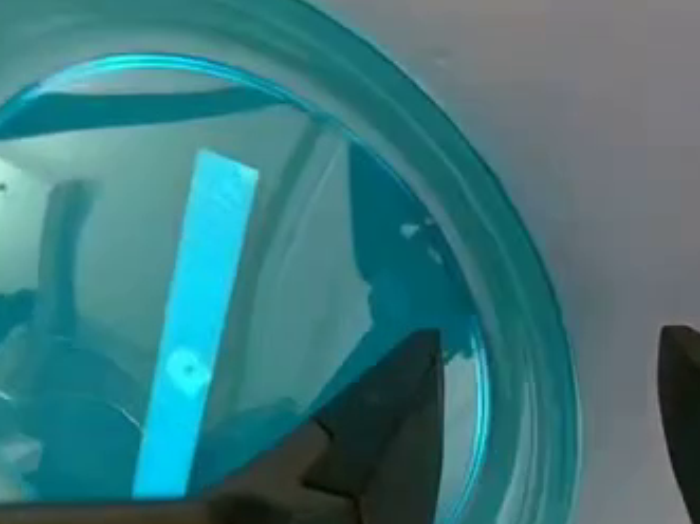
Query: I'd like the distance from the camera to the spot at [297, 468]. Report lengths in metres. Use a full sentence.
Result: From where the picture was taken, the spot at [297, 468] is about 0.064 m away.
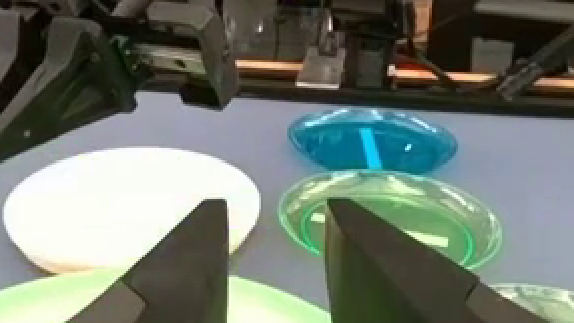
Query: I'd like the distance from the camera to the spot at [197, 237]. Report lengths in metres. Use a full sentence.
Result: From where the picture was taken, the spot at [197, 237] is about 0.088 m away.
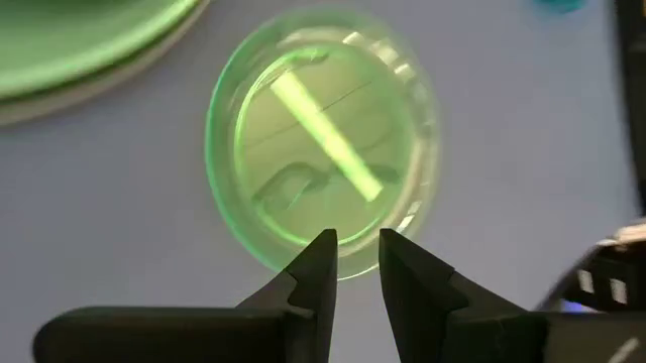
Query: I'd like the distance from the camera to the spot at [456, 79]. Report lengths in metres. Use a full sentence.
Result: From where the picture was taken, the spot at [456, 79] is about 0.251 m away.
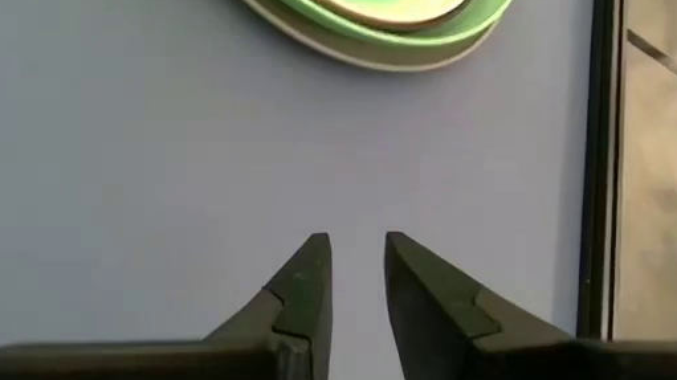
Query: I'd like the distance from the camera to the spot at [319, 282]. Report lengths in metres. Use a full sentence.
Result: From where the picture was taken, the spot at [319, 282] is about 0.077 m away.
